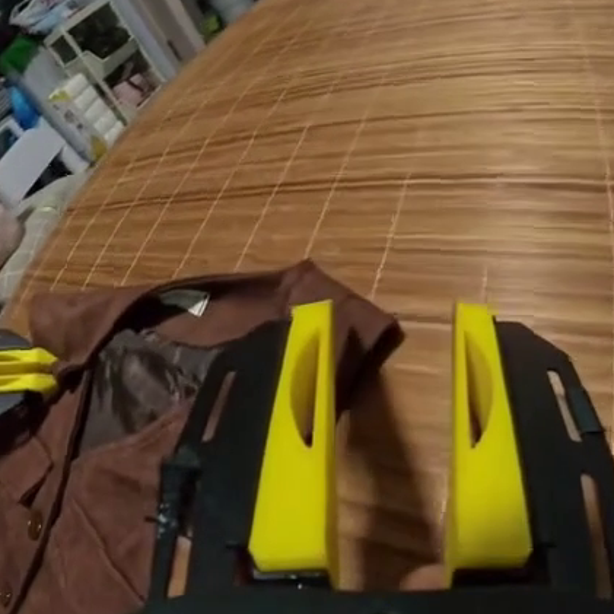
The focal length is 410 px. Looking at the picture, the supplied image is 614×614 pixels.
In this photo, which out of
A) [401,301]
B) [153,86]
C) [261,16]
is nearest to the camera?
[401,301]

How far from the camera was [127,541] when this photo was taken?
0.260 m

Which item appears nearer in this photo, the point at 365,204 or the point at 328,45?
the point at 365,204

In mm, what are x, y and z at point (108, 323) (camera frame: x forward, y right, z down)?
(382, -195, 14)

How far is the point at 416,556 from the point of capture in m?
0.176

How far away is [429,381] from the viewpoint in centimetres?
22.1

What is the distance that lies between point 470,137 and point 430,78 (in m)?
0.127

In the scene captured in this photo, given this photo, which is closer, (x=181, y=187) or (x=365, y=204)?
(x=365, y=204)

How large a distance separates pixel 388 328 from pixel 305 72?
16.93 inches

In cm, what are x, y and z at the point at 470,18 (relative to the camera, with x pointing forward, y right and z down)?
(43.6, 19.6, -39.1)

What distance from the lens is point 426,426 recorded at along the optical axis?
20.9 cm

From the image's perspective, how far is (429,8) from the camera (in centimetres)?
49.9

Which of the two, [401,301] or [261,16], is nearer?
[401,301]

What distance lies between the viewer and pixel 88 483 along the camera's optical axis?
1.008ft

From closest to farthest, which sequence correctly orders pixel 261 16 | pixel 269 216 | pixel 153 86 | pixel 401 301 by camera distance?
pixel 401 301, pixel 269 216, pixel 261 16, pixel 153 86

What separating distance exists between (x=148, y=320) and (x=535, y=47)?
0.487 meters

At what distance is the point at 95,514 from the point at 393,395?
0.855 feet

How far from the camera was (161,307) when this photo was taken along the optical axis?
1.203ft

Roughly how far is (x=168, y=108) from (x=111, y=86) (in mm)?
2468

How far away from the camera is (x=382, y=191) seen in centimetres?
32.0

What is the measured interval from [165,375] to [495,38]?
1.624 feet

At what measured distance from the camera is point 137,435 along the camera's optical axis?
0.992ft

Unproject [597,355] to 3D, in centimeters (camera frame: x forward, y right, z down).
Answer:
(18.0, 15.4, 2.5)
